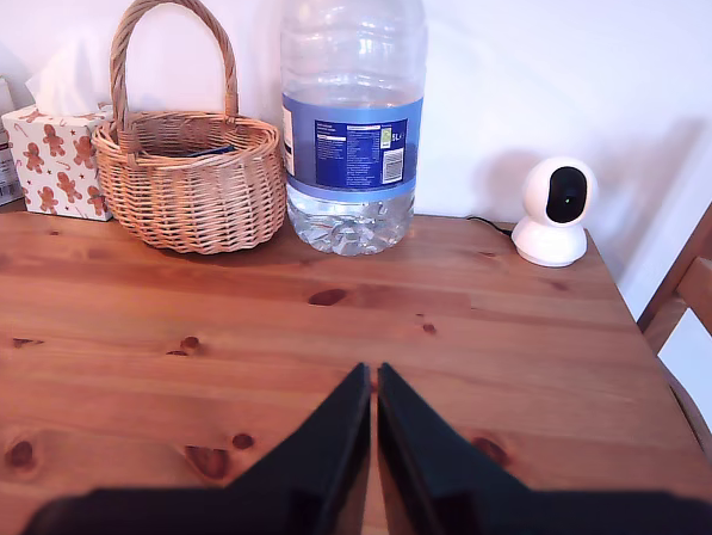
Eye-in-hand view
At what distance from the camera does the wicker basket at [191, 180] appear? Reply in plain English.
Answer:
Close to 23.0 in.
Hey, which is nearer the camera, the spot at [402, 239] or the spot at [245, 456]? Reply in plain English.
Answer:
Closer: the spot at [245, 456]
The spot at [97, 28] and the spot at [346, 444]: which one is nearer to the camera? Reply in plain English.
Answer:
The spot at [346, 444], I think.
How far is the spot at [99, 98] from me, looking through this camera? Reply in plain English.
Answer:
About 29.1 in from the camera.
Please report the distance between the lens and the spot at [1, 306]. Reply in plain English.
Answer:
Looks like 21.6 in.
